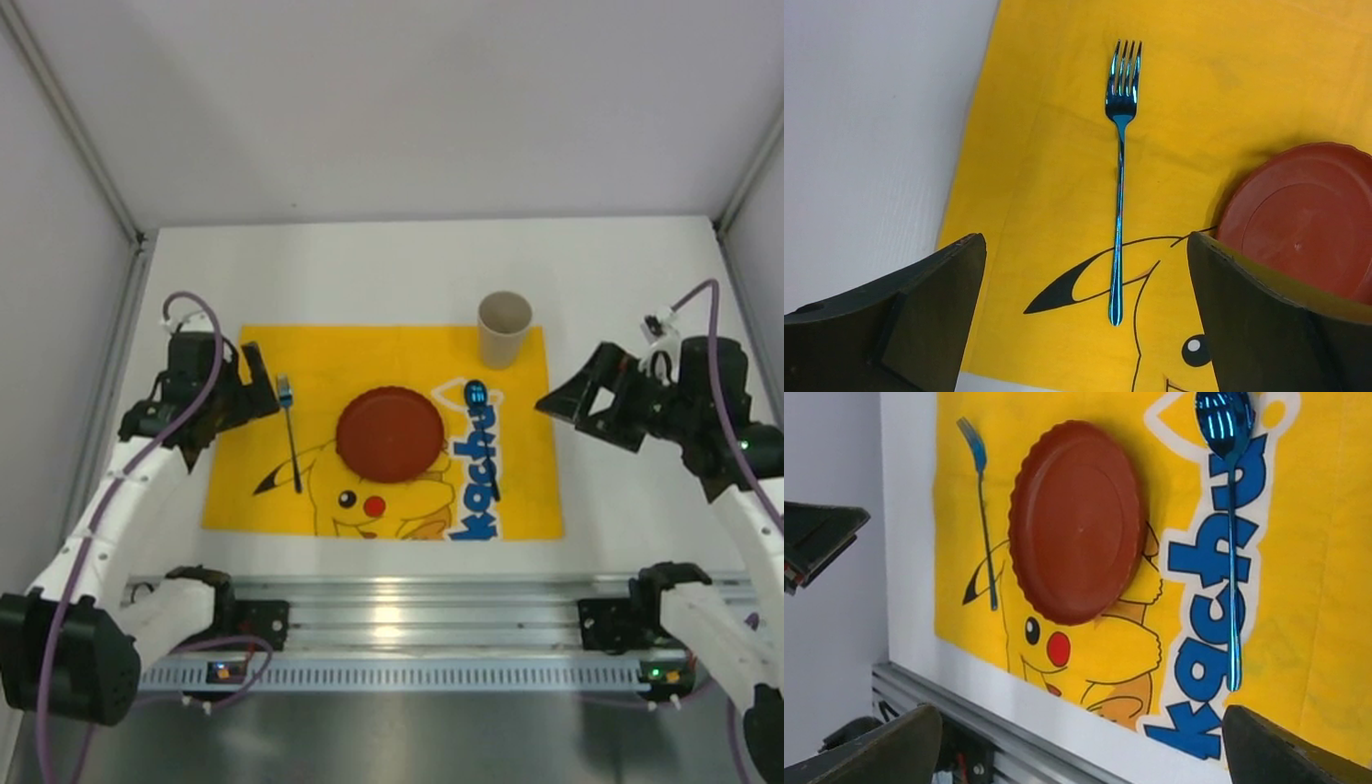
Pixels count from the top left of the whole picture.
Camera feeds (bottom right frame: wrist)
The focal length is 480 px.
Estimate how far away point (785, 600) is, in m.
0.750
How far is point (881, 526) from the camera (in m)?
0.808
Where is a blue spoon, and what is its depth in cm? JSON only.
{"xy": [1233, 558], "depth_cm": 32.5}
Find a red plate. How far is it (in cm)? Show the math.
Pixel: (1078, 522)
Endpoints: (1078, 420), (1078, 624)
Apparent span = 624 - 420 = 204 px
Physical span ≈ 17.3 cm
Depth = focal length * physical span / apparent span = 480 * 17.3 / 204 = 40.7 cm
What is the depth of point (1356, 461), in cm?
26.4
